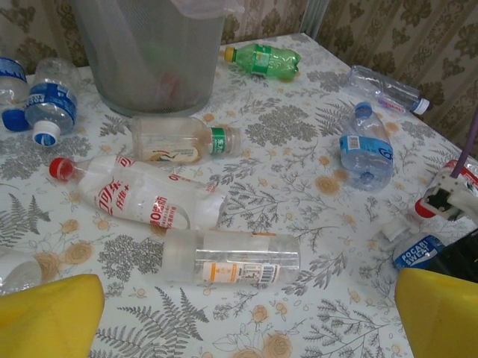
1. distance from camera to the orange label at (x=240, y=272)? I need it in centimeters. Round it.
31 centimeters
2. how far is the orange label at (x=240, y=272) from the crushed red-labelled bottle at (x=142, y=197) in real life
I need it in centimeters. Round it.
15 centimeters
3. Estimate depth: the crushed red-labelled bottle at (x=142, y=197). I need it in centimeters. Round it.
35 centimeters
